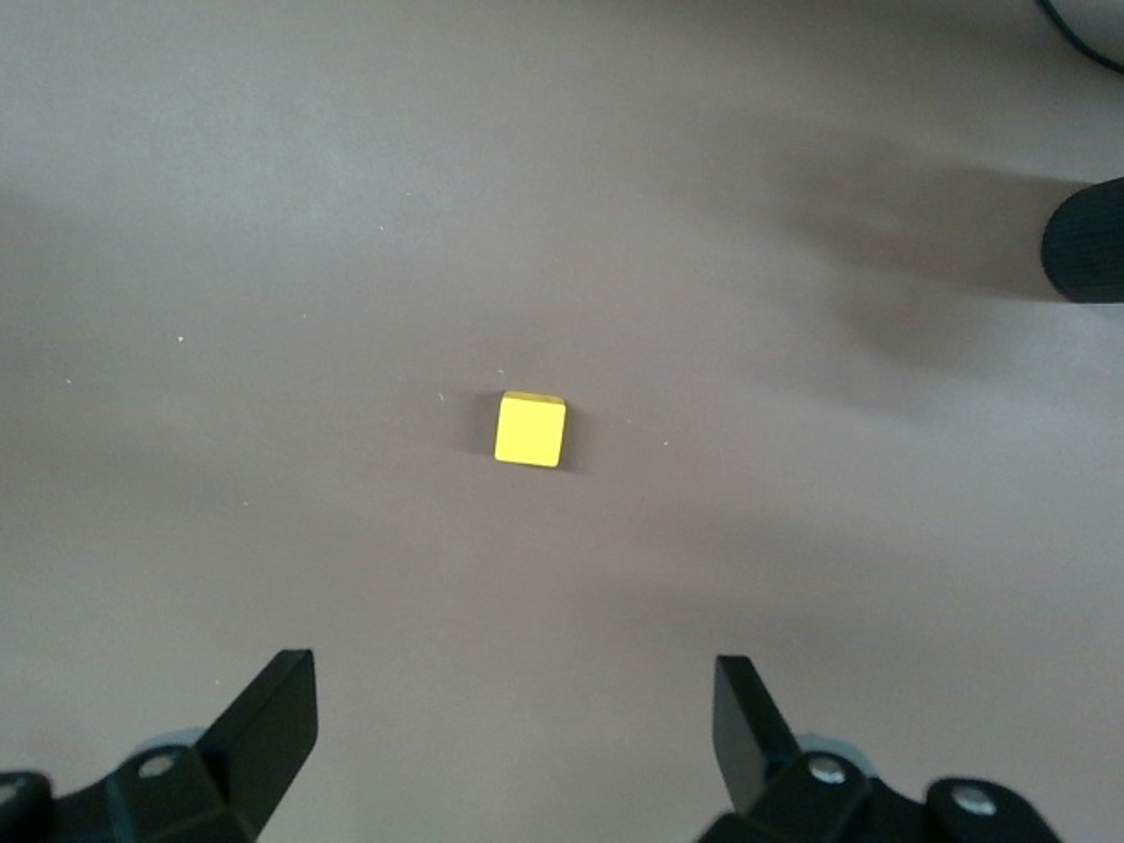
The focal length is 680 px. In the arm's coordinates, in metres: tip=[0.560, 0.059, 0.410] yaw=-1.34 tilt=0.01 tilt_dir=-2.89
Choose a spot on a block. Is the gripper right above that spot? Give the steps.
Block: pixel (533, 420)
Going straight down, the gripper lands at: (547, 441)
Offset right in the image ≈ -0.010 m
Offset up in the image ≈ 0.017 m
Image right, in the arm's axes = (cos(yaw), sin(yaw)) = (cos(-1.34), sin(-1.34)) = (0.229, -0.973)
Image up, in the arm's axes = (-sin(yaw), cos(yaw)) = (0.973, 0.229)
Move = offset right × image right + offset up × image up = -0.010 × (0.229, -0.973) + 0.017 × (0.973, 0.229) = (0.014, 0.014) m
Target = tip + move = (0.560, 0.059) + (0.014, 0.014) = (0.574, 0.073) m
Distance to move = √(0.014² + 0.014²) = 0.01980 m
Lined up (within 0.02 m)? 0.01980 < 0.02, so yes
